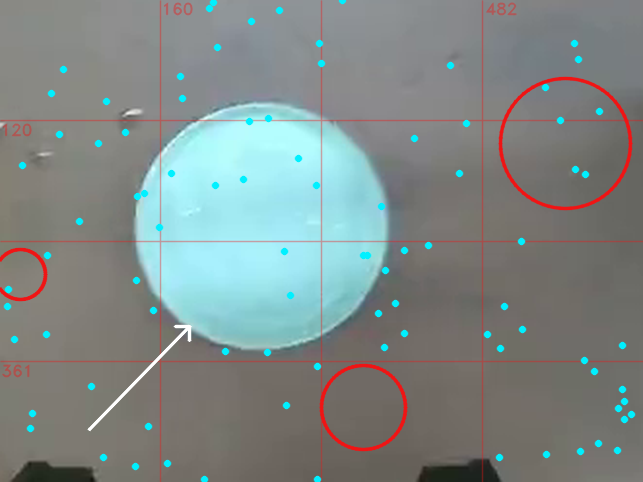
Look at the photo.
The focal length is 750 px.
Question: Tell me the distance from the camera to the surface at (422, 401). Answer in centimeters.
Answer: 60.8

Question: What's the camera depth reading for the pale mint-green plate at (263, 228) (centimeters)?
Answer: 56.9

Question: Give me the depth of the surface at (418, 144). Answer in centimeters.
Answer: 56.4

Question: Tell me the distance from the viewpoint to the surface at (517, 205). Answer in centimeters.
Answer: 57.7

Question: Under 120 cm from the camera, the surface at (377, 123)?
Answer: Yes.

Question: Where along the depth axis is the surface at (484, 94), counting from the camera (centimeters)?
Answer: 55.8

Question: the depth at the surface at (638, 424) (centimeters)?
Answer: 62.3

